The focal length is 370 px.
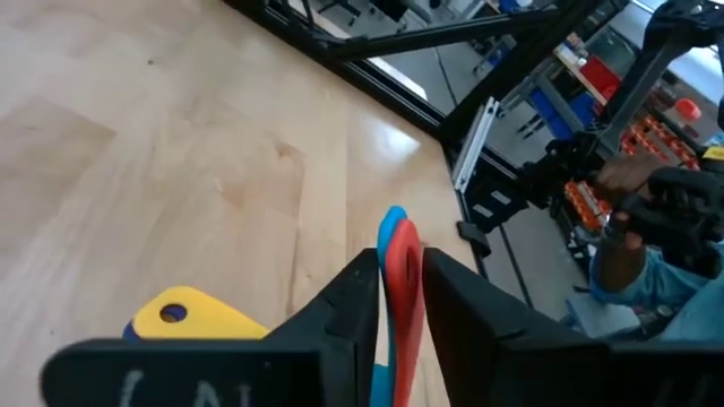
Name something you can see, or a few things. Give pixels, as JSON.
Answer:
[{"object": "yellow handle", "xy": [187, 317]}]

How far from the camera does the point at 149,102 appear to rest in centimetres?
28.2

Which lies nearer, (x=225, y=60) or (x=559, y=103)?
(x=225, y=60)

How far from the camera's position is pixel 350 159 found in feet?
1.344

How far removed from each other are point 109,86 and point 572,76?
5.262 meters

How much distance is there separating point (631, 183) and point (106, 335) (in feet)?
2.090

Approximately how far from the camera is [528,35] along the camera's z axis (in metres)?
0.513

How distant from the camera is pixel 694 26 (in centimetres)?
58.5

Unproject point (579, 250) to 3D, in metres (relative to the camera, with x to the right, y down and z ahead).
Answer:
(2.130, 0.430, 3.605)

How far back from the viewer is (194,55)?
35.0cm

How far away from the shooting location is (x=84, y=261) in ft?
0.625

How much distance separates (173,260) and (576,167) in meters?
0.681

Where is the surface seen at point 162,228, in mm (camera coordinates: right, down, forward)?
(-127, 14, 228)

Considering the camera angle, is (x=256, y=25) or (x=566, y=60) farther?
(x=566, y=60)

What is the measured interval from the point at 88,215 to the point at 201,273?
0.069 meters

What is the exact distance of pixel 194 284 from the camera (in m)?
0.219

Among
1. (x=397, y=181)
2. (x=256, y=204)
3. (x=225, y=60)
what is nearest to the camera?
(x=256, y=204)

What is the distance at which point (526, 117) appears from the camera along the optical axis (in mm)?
5045
